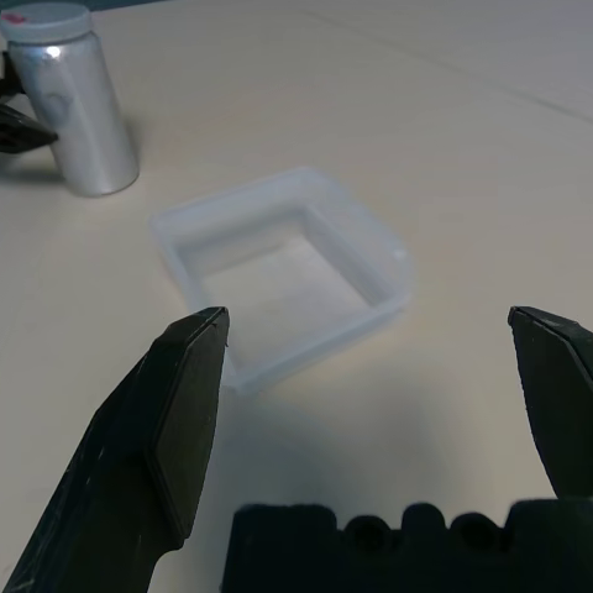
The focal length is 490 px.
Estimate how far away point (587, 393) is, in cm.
8.8
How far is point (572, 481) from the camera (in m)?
0.09
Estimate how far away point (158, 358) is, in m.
0.10
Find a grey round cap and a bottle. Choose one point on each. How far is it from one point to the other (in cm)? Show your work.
Grey round cap: at (47, 21), depth ≈ 28.9 cm
Bottle: at (56, 54), depth ≈ 29.9 cm
Offset across the image ≈ 1.5 cm
Depth offset = 29.9 - 28.9 = 1.0 cm
Straight-line distance = sqrt(offset across the image^2 + depth offset^2) = sqrt(1.5^2 + 1.0^2) = 1.8 cm
